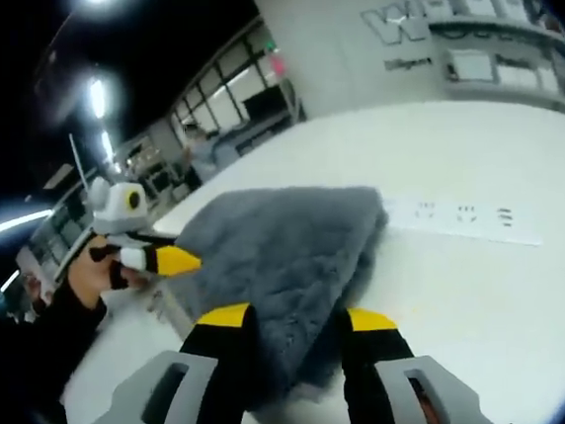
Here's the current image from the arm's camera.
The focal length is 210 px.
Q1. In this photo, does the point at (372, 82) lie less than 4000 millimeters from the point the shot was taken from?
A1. Yes.

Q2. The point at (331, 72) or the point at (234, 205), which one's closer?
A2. point at (234, 205)

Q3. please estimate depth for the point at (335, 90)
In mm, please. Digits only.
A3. 2118

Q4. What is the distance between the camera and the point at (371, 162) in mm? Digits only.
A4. 298

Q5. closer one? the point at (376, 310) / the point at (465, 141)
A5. point at (376, 310)

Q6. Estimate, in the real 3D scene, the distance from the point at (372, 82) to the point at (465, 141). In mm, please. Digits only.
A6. 2201

